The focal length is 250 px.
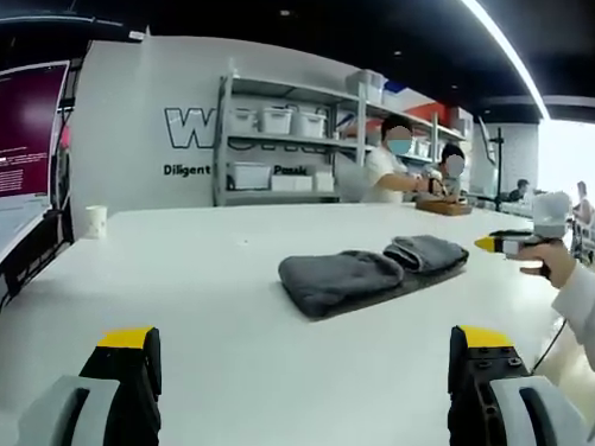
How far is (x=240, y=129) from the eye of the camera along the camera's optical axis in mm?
2264

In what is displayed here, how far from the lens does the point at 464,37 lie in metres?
1.94

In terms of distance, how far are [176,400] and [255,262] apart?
0.34 m

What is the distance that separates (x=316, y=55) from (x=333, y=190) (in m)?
1.93

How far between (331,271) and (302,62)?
10.748 ft

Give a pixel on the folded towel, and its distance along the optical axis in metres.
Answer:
[368, 274], 0.366 metres

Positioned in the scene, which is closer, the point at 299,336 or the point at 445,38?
the point at 299,336

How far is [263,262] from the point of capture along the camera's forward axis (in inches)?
19.09

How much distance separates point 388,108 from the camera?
283.7cm

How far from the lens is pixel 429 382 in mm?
177

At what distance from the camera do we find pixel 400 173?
1690mm

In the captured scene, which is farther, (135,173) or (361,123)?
(361,123)

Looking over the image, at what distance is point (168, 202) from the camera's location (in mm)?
2503

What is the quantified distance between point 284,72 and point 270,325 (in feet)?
10.43

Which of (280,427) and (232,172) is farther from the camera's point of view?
(232,172)

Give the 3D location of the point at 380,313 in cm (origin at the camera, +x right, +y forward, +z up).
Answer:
(11.1, 30.9, -12.2)

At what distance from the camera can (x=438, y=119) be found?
14.100ft

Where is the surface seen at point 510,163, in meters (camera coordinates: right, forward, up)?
(4.943, 4.176, 1.382)
